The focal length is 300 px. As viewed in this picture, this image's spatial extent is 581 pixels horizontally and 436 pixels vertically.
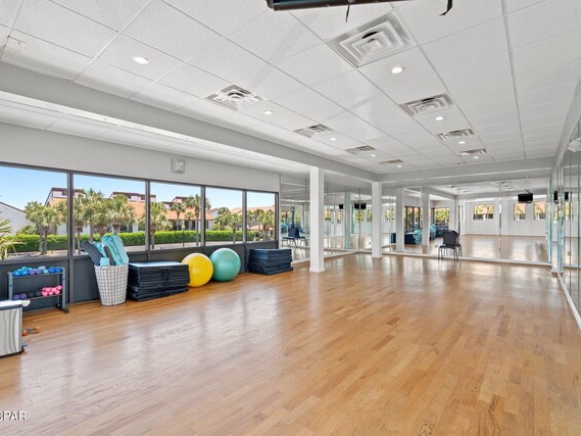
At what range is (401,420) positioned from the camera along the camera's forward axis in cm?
214

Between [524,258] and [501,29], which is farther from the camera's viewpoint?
[524,258]

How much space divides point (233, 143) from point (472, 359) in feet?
15.6

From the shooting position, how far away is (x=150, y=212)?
630cm

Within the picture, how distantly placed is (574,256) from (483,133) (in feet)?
8.82

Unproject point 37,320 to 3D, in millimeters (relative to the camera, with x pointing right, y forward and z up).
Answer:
(-3647, 4208, -1469)

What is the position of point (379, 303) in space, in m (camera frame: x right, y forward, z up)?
(1.48, 5.10, -1.44)

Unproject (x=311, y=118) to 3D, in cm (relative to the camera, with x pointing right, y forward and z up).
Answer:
(36, 511, 167)

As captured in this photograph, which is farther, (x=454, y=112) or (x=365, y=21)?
(x=454, y=112)

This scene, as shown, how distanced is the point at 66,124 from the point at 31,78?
4.35 ft

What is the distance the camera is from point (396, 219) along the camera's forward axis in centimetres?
1298

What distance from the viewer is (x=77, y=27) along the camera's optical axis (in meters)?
2.56

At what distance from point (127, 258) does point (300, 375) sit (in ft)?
13.2

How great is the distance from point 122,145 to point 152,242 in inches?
80.4

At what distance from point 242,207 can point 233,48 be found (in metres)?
5.63

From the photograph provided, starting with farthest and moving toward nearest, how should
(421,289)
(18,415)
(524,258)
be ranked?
(524,258) → (421,289) → (18,415)

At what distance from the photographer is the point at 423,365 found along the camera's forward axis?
2943mm

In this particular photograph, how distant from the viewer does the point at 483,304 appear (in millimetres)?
5061

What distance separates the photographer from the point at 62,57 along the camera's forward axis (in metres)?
3.04

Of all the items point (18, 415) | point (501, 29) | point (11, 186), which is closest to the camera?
point (18, 415)

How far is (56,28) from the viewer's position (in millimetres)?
2567

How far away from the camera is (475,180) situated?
34.8 ft

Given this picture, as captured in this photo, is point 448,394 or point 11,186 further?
point 11,186
